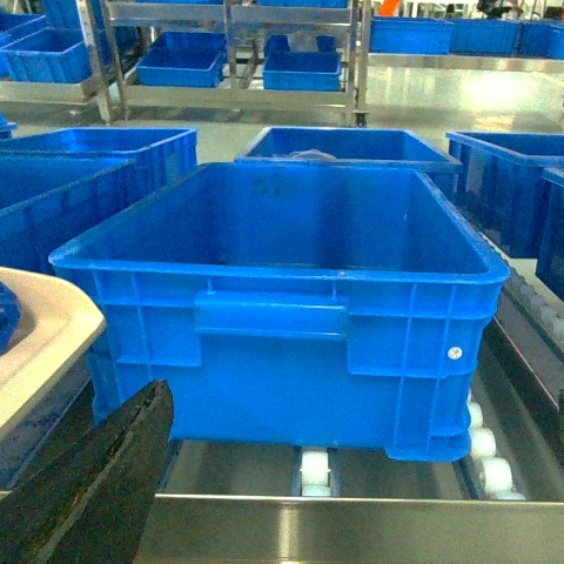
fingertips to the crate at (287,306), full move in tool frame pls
3.2 cm to the left, 9.3 cm down and 18.3 cm forward
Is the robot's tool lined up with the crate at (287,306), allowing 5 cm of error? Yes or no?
No
